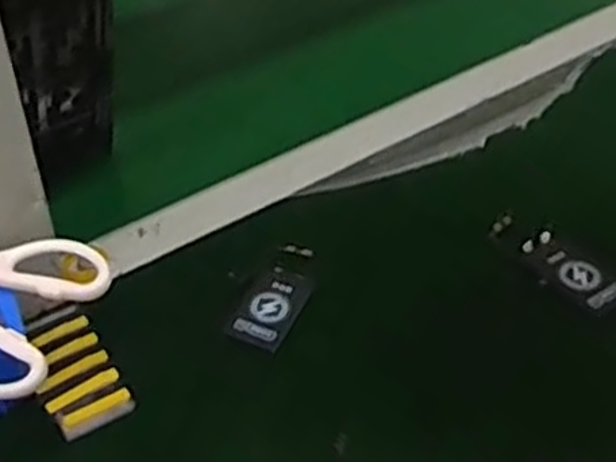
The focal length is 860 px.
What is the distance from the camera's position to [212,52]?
2.928 ft

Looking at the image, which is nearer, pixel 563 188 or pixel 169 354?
pixel 169 354

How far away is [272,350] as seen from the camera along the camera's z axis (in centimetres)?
53.6

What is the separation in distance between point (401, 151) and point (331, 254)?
12.4cm

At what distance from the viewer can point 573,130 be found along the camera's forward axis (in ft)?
2.274

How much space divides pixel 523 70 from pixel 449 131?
0.346ft

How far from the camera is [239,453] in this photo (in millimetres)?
485

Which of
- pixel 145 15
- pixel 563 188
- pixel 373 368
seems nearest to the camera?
pixel 373 368

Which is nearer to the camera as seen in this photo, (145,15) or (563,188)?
(563,188)

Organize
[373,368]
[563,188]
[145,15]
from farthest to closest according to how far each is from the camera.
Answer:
[145,15] → [563,188] → [373,368]

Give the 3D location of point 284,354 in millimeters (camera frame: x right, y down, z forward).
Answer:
(-16, 75, 531)

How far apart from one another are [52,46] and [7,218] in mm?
120

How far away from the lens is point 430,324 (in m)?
0.544

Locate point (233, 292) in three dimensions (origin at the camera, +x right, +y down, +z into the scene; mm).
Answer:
(-51, 40, 566)

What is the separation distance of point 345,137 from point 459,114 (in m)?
0.099

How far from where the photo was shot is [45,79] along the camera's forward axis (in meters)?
0.556

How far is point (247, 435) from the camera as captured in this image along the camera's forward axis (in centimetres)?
49.4

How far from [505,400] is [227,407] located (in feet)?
0.509

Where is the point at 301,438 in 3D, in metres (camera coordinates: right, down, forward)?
(-0.005, 0.116, 0.492)

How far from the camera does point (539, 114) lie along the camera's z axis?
2.330 feet

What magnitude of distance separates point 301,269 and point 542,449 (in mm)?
187

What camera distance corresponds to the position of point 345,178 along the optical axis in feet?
2.145
